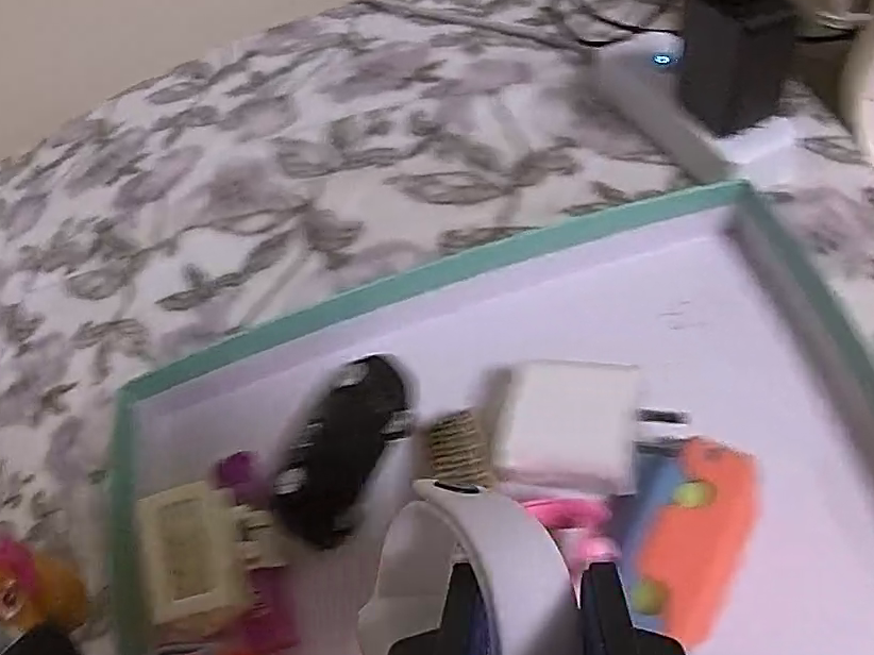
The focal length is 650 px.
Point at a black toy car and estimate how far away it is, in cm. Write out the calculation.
Location: (348, 430)
Endpoints: (295, 536), (393, 361)
Size in pixels = √((393 − 295)² + (536 − 361)²) = 201 px
Physical size ≈ 7.2 cm
Depth = focal length × physical size ÷ size in pixels = 650 × 7.2 ÷ 201 = 23.3 cm
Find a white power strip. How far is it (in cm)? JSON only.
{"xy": [637, 70], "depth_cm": 30.2}
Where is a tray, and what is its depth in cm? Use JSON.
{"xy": [861, 622], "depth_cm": 19.8}
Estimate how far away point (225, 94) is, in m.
0.388
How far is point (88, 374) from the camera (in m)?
0.290
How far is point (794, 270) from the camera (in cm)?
24.4
